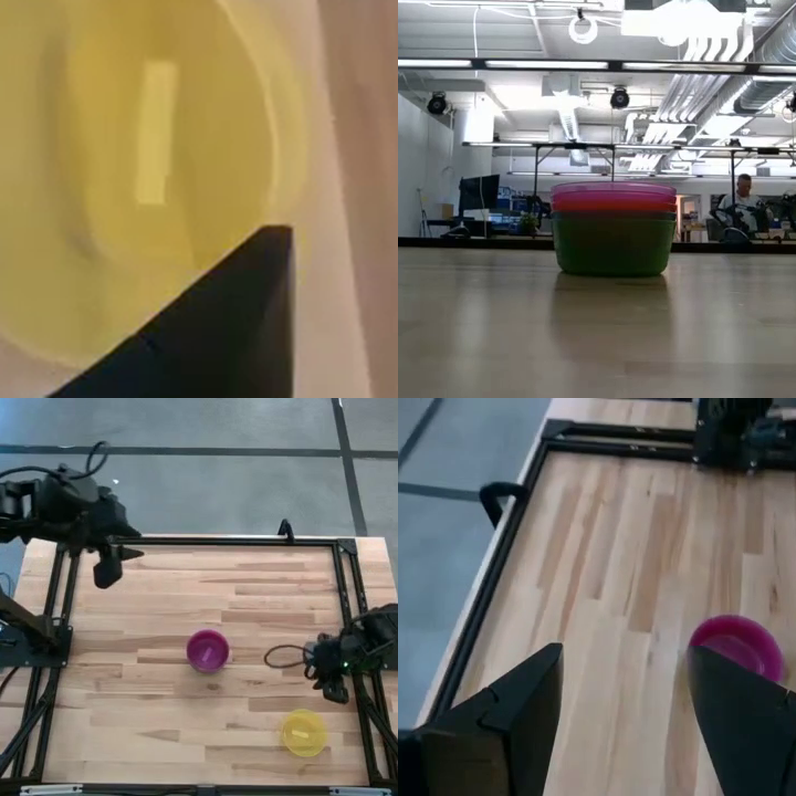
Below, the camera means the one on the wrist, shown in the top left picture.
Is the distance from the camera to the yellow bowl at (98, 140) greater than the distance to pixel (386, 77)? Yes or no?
yes
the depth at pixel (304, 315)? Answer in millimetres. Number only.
256
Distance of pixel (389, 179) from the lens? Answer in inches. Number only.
9.3
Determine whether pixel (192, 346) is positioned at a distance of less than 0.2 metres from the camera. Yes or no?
yes
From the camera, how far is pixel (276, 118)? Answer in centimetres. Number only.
24.9
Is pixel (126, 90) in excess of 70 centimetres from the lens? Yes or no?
no
